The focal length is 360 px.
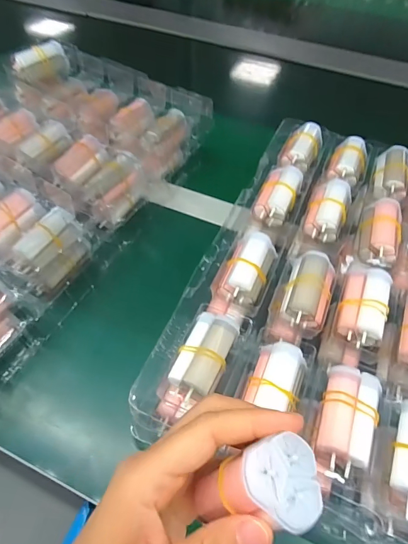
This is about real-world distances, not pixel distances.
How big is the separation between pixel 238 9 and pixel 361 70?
494 mm

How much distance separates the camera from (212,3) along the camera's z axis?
1069mm

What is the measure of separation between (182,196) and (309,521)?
14.57 inches

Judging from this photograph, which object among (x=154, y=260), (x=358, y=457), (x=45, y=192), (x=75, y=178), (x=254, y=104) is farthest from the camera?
(x=254, y=104)

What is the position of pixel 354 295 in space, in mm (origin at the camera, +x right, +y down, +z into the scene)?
(126, 20, 305)

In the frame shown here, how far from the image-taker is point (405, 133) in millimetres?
796

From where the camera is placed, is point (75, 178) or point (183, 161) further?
point (183, 161)

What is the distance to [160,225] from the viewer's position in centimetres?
44.1

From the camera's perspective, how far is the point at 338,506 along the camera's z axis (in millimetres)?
247

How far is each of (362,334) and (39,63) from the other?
48.8 centimetres

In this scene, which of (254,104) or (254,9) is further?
(254,104)

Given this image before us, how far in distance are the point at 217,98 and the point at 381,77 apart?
67.8 cm

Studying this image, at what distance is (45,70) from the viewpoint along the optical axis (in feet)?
1.551

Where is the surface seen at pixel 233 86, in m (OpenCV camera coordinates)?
(0.106, -0.660, 1.297)

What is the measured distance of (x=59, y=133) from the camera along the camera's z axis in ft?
1.381

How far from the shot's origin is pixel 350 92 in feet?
2.688

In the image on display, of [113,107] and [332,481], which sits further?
[113,107]

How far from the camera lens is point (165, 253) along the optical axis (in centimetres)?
45.2

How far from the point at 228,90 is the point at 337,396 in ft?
4.242

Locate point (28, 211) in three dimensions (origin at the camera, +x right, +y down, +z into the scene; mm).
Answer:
(-171, -59, 355)

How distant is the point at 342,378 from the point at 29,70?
50.0 cm

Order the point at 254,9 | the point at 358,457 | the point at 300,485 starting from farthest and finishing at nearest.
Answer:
the point at 254,9 > the point at 358,457 > the point at 300,485

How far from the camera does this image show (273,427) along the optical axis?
0.545 ft
